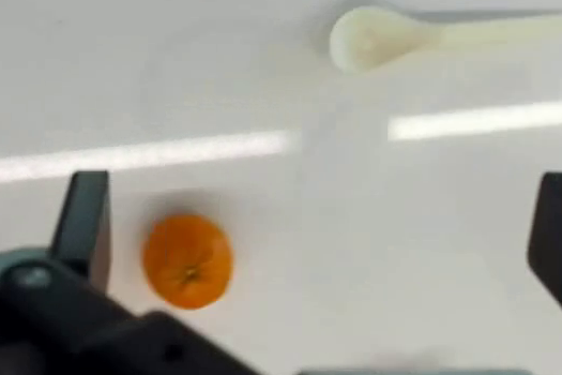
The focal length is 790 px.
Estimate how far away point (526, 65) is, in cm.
45.1
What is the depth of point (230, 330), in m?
0.49
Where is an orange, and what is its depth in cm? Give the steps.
Pixel: (187, 259)
Endpoints: (187, 211), (187, 309)
Size in the image = 309 − 211 = 98 px
Physical size ≈ 5.5 cm
Distance = focal length × physical size ÷ size in the image = 790 × 5.5 ÷ 98 = 44.3 cm
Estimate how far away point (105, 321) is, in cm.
9.9
